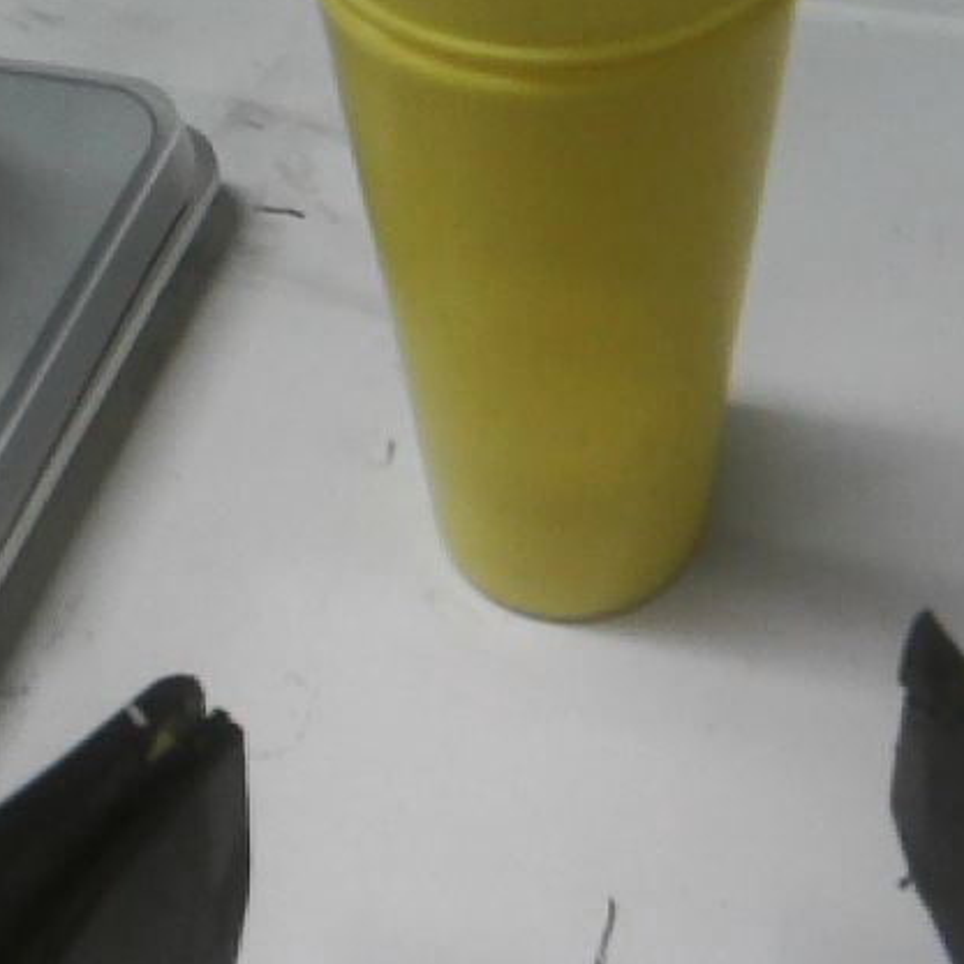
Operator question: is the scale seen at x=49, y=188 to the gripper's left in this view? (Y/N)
Y

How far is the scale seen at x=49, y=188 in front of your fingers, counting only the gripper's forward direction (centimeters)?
17.6

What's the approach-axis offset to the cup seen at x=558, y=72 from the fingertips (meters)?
0.038

